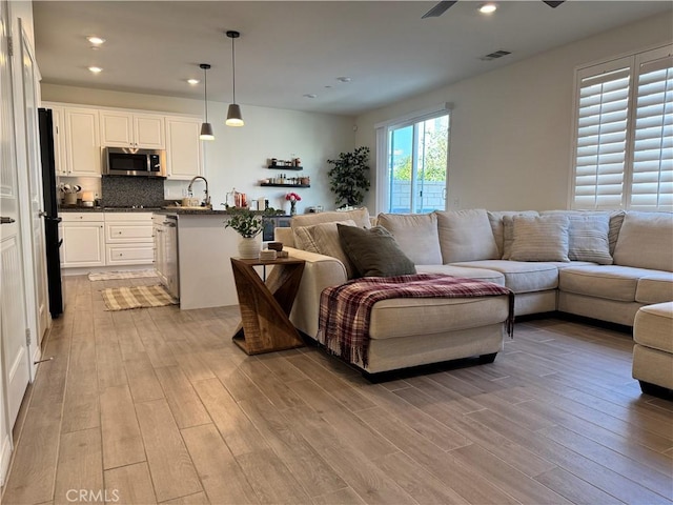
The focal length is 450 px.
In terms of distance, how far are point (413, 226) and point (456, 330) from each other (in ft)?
4.72

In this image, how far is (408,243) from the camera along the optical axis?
3.86m

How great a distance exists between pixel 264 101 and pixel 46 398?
595cm

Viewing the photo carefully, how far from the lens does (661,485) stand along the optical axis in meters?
1.58

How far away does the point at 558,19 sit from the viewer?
4035mm

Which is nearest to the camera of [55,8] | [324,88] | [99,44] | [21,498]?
[21,498]

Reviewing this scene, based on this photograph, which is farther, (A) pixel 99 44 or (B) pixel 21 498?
(A) pixel 99 44

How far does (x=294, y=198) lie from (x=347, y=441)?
6096mm

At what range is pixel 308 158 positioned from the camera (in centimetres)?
816

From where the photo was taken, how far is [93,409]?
215 cm

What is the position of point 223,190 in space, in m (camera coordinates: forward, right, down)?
(7.41, -1.88, -1.02)

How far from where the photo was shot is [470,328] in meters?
2.71

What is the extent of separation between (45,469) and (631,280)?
3798mm

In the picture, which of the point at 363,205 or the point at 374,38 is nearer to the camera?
the point at 374,38

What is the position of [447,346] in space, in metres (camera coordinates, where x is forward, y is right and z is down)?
(2.66, 0.66, 0.56)

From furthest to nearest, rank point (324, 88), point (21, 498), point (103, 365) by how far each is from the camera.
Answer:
point (324, 88) > point (103, 365) > point (21, 498)

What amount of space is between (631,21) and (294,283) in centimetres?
394

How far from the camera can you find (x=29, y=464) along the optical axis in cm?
168

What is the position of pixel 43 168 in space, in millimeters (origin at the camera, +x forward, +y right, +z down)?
(3727, -2442, -697)

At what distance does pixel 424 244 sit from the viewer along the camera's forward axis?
394cm

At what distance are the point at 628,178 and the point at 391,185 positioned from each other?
12.6 feet

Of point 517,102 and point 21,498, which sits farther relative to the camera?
point 517,102

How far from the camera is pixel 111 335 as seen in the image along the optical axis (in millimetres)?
3410
